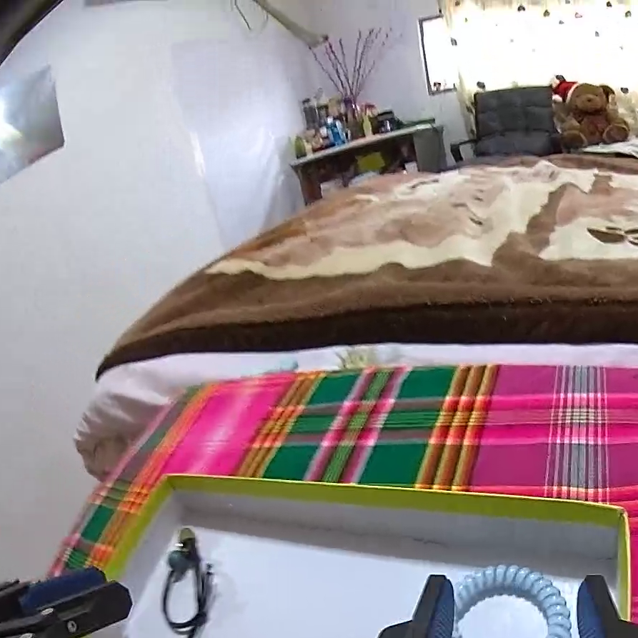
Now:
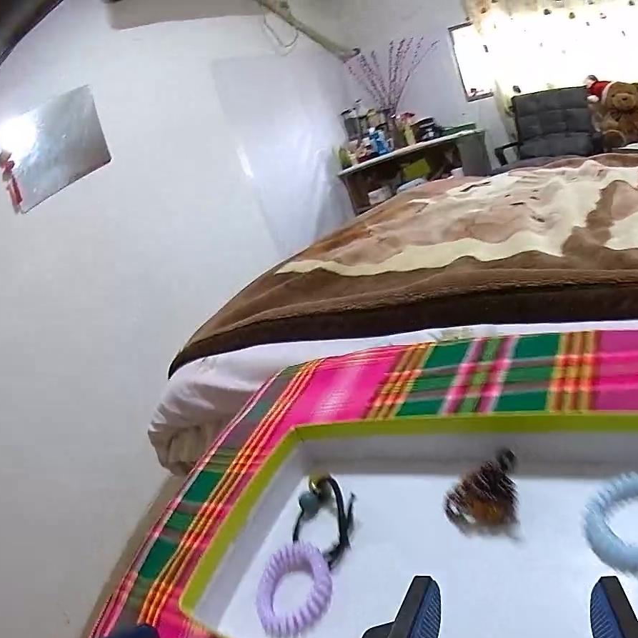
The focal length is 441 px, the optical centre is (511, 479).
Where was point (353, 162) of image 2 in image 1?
[307, 152]
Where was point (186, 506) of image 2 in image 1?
[82, 544]
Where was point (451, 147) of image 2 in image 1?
[407, 141]
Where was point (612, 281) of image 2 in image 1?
[532, 300]
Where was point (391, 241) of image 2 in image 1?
[322, 242]
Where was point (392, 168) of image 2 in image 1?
[347, 161]
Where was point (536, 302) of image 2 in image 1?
[446, 322]
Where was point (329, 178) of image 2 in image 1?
[282, 169]
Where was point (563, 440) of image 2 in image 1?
[422, 518]
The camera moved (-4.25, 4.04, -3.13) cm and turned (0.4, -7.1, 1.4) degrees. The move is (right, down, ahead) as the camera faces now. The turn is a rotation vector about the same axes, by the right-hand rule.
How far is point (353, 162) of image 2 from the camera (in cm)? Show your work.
Match in image 1: (307, 152)
Lens distortion: too large to triangulate
Depth by eye ≈ 184.8 cm
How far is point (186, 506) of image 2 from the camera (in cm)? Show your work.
Match in image 1: (82, 544)
Lens distortion: too large to triangulate
Depth by eye ≈ 30.0 cm
